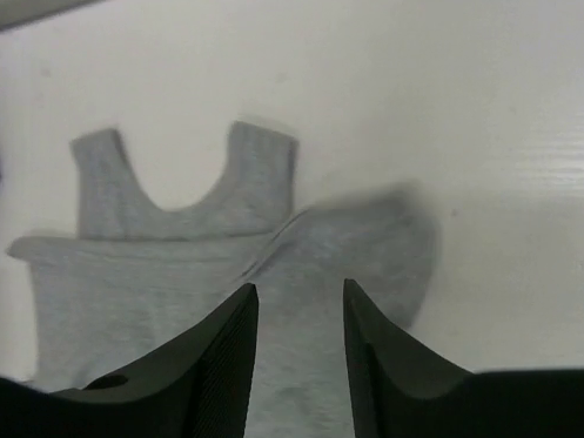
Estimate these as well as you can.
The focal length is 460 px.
[request] Give the pixel coordinates of any straps. Not visible? Then just say None.
[reply] (260, 169)
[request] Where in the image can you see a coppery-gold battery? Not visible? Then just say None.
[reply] None
